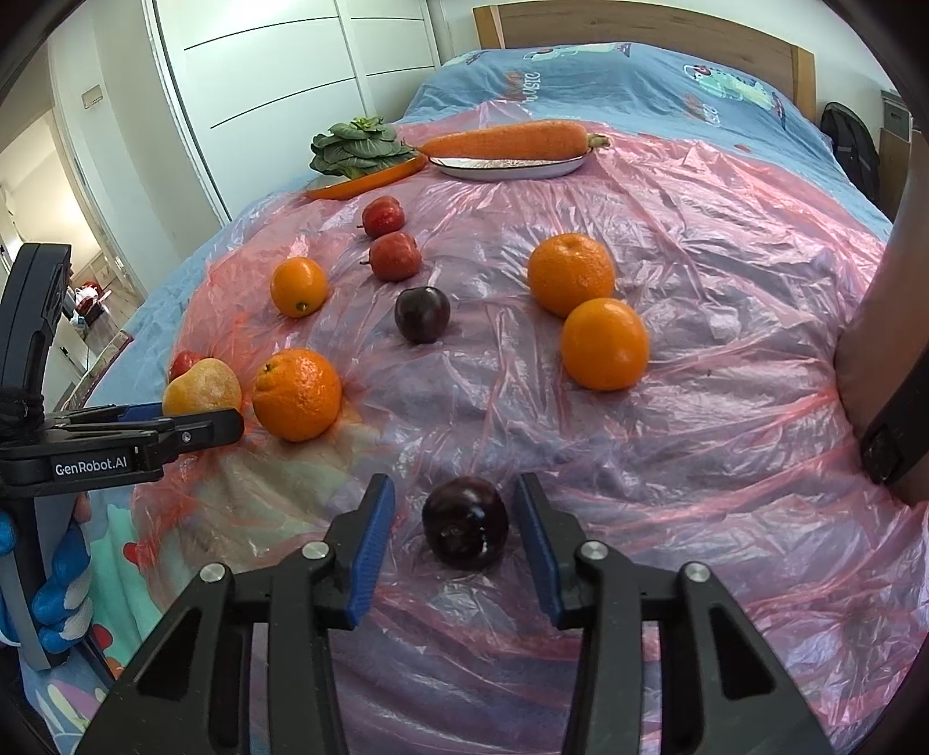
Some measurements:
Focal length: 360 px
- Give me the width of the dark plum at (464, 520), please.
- Around 2.6 cm, I'd say.
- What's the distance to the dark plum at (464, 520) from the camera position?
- Somewhere near 10.0 cm.
